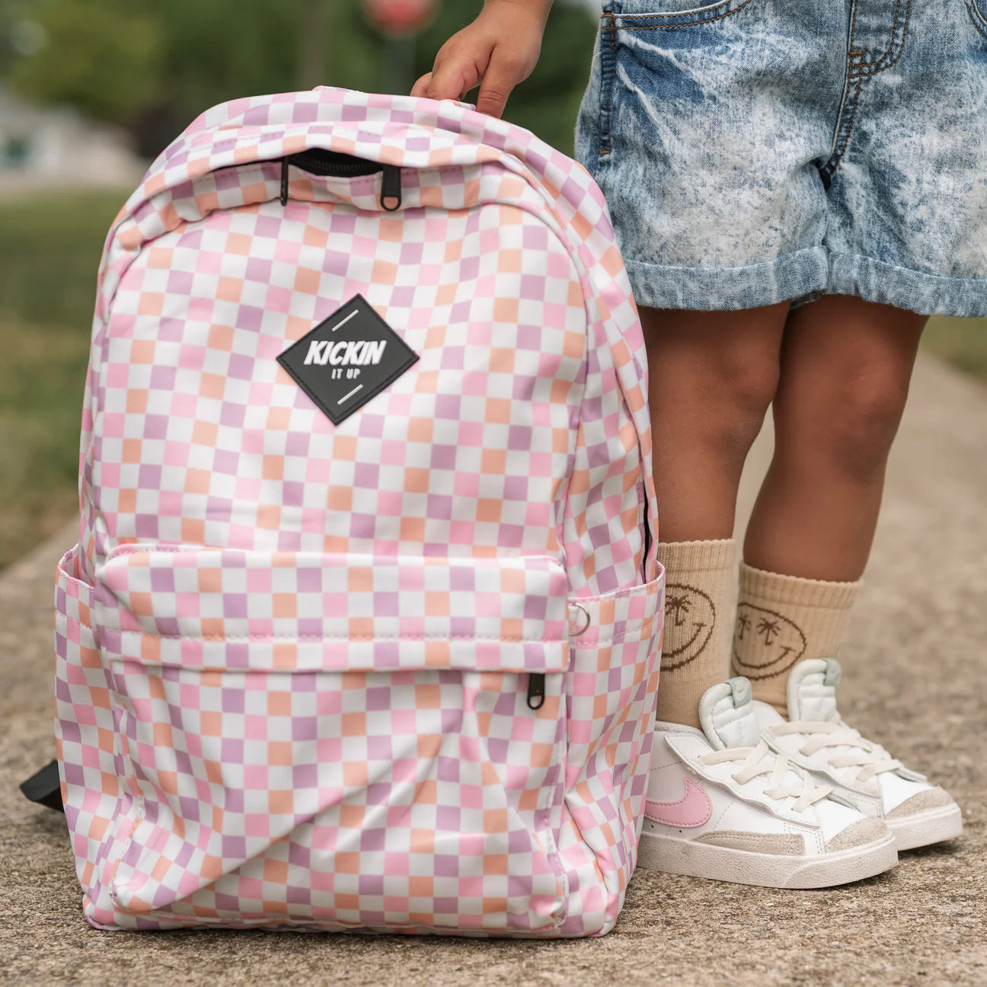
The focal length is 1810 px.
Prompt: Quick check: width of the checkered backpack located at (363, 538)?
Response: around 27.2cm

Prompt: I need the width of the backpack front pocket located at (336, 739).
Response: around 21.3cm

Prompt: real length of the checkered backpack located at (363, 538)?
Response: around 39.7cm

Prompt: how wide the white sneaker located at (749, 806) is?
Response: around 7.4cm

